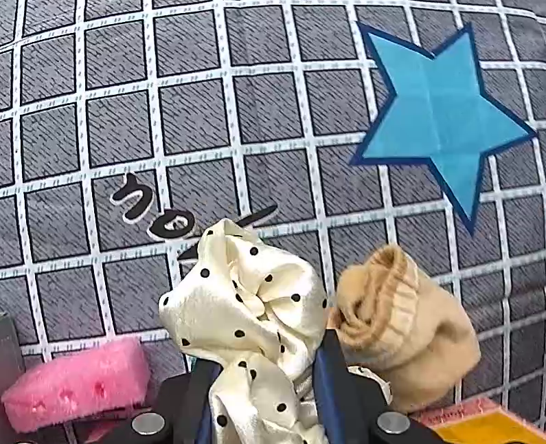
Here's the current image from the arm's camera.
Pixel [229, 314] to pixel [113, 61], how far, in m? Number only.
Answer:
0.106
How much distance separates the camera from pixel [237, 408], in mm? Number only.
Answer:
80
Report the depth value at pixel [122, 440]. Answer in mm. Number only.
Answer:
71
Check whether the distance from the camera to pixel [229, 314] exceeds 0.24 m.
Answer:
no
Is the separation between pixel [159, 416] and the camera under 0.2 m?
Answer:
yes
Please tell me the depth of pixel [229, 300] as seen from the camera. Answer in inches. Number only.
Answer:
3.9
